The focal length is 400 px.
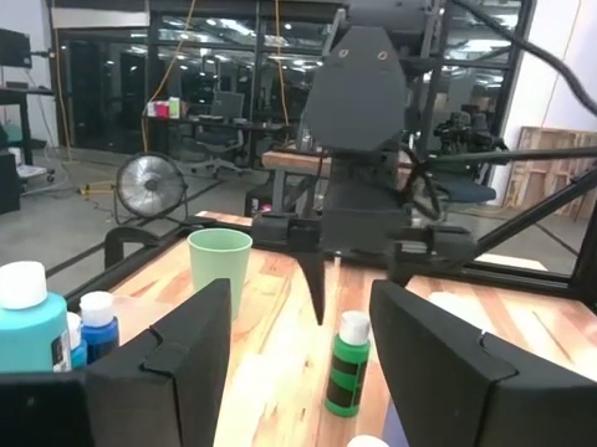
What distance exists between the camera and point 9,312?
0.800 ft

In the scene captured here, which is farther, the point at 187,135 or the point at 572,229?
the point at 187,135

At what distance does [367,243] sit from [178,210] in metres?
3.493

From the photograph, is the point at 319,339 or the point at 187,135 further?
the point at 187,135

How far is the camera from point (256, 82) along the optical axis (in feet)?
14.113

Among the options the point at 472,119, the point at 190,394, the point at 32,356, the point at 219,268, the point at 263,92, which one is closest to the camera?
the point at 190,394

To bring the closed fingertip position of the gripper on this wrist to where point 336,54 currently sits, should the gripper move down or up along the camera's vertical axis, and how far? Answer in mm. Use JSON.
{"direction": "up", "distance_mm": 125}

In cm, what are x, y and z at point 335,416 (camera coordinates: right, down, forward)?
(3.4, 18.4, 38.2)

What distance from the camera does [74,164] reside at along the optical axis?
4.583 m

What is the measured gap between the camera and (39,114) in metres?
4.121

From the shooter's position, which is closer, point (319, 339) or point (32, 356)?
point (32, 356)

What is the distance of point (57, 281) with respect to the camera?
225.8cm

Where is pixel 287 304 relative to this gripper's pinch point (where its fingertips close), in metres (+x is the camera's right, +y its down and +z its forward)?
(-0.020, 0.097, 0.471)

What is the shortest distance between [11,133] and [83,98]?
48.09 inches

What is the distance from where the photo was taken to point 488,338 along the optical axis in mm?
75

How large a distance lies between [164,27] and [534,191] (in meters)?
4.124

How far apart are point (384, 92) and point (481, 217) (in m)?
3.831

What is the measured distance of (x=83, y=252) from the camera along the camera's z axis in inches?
105.05

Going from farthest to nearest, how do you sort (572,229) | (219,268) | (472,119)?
(572,229) > (472,119) > (219,268)

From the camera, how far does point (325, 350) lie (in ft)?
1.583

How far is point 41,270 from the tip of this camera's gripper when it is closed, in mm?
230

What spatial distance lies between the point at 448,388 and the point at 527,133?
4354mm

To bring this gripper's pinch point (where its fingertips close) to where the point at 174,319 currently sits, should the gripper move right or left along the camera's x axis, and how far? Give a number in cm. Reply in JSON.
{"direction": "left", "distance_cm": 2.8}

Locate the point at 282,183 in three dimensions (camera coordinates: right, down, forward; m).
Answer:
(-0.084, -0.207, 2.075)

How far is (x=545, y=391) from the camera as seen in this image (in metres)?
0.052

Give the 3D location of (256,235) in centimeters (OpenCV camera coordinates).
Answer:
(-3.6, 1.0, 34.5)

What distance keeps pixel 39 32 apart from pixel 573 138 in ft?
17.883
